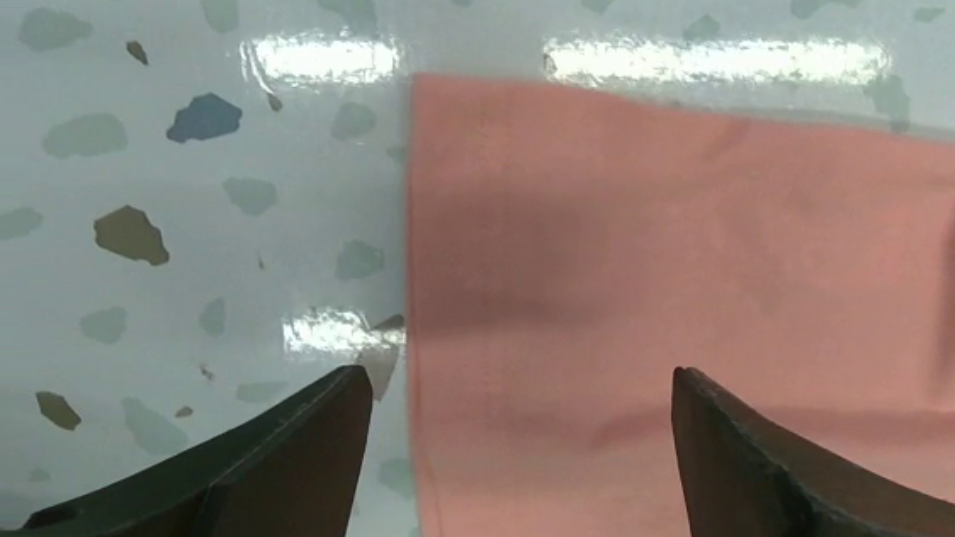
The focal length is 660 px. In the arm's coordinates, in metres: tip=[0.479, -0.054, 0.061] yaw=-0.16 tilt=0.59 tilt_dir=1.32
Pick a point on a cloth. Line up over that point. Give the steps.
Cloth: pixel (877, 286)
Where the gripper would land: (514, 314)
Error right in the image ≈ 0.110 m
Error up in the image ≈ 0.007 m
Image right, in the arm's axes = (cos(yaw), sin(yaw)) = (cos(-0.16), sin(-0.16)) = (0.987, -0.159)
Image up, in the arm's axes = (-sin(yaw), cos(yaw)) = (0.159, 0.987)
Move = error right * image right + error up * image up = 0.110 * (0.987, -0.159) + 0.007 * (0.159, 0.987) = (0.110, -0.011) m
Target = tip + move = (0.479, -0.054) + (0.110, -0.011) = (0.589, -0.065) m
Distance to move = sqrt(0.110^2 + (-0.011)^2) = 0.111 m
Already lined up (within 0.02 m)? 0.111 >= 0.02, so no
